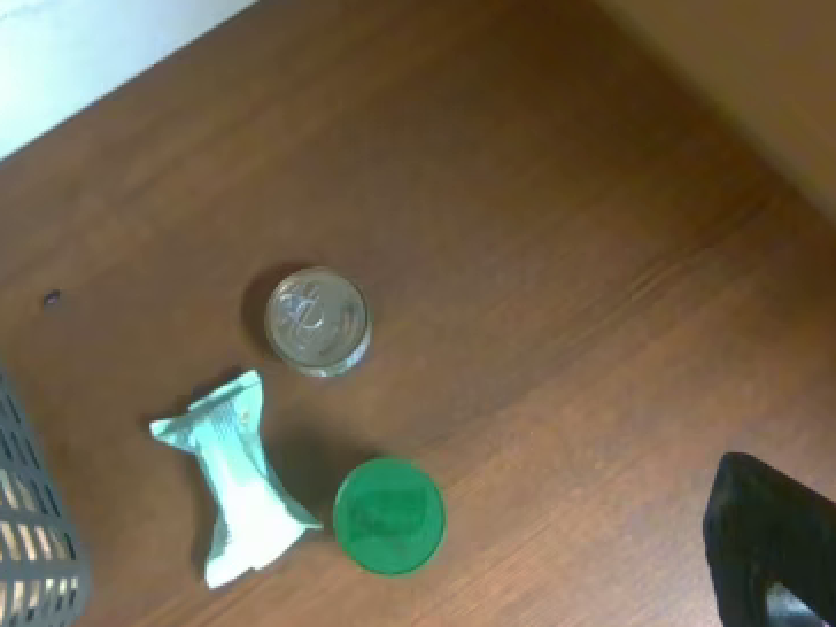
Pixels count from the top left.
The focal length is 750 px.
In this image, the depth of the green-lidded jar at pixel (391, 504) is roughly 17 inches.
